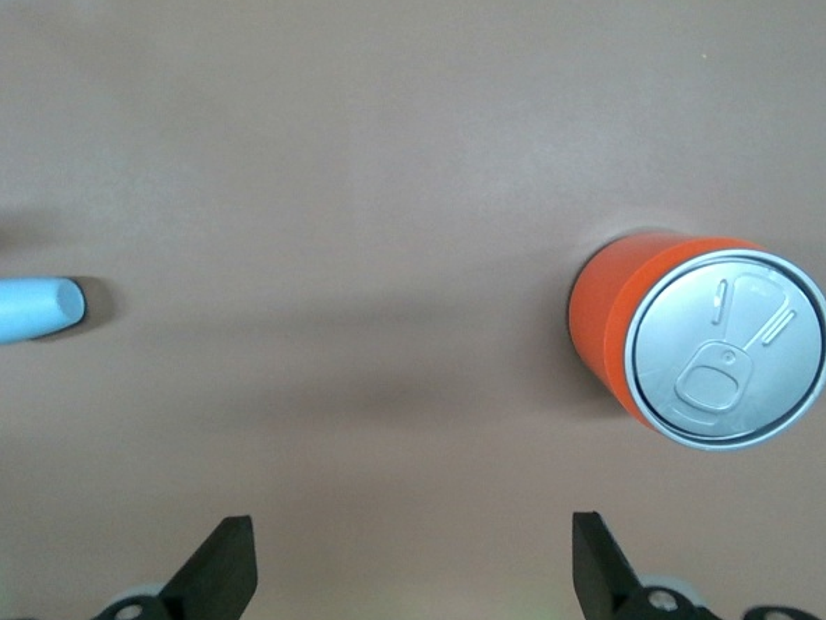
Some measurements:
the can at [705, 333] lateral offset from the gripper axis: Right 21.6 centimeters
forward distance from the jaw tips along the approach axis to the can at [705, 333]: 26.5 centimeters
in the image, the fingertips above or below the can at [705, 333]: Below
